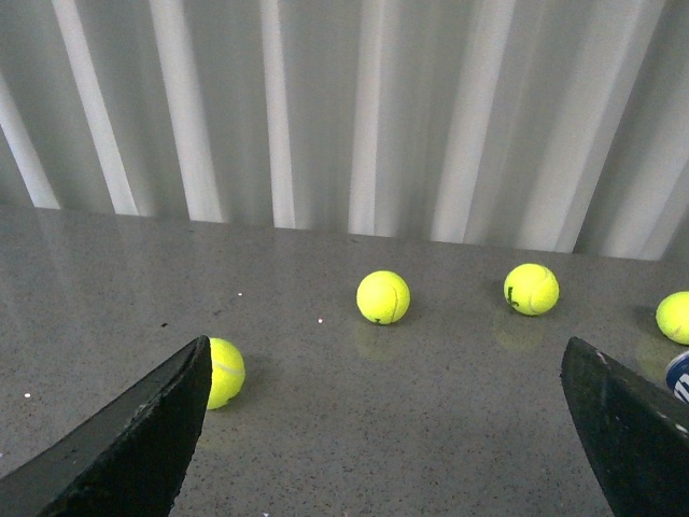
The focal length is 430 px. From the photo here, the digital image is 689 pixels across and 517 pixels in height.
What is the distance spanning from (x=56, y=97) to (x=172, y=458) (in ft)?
2.757

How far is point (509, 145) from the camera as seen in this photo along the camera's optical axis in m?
0.670

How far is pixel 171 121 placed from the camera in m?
0.699

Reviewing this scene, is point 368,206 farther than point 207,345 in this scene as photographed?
Yes

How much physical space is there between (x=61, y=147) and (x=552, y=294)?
846mm

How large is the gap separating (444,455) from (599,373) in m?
0.344

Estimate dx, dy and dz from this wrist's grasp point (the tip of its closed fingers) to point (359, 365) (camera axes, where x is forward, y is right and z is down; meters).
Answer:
(0.384, 0.008, 0.093)

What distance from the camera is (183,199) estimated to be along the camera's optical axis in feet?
2.584

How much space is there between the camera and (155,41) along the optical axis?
633 millimetres

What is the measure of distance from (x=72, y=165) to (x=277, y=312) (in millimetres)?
530

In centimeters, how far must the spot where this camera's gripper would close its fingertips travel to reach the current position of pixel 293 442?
33.2

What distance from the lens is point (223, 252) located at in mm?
688

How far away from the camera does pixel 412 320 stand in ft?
1.850

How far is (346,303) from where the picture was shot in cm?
58.6

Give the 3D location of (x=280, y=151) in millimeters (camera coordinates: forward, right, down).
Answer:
(689, -102, -181)

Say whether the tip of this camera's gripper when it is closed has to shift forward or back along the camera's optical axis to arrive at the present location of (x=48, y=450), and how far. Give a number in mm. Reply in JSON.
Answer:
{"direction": "back", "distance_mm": 37}

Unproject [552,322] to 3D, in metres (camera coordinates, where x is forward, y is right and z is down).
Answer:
(0.576, 0.281, 0.078)

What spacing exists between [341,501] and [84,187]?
754 mm

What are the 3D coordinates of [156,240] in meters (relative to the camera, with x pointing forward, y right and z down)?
(0.712, -0.311, -0.039)

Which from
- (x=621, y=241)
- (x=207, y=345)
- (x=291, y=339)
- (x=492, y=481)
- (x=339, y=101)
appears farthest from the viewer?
(x=621, y=241)

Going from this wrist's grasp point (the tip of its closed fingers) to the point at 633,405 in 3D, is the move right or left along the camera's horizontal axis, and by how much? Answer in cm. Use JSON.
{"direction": "right", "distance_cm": 4.4}

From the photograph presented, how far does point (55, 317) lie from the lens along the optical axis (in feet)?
1.747

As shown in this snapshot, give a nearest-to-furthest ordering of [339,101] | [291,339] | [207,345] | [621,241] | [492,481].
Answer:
[207,345]
[492,481]
[291,339]
[339,101]
[621,241]

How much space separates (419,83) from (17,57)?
2.068 ft

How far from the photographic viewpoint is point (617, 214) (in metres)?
0.712

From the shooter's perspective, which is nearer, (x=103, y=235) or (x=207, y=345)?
(x=207, y=345)

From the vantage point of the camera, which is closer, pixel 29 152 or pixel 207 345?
pixel 207 345
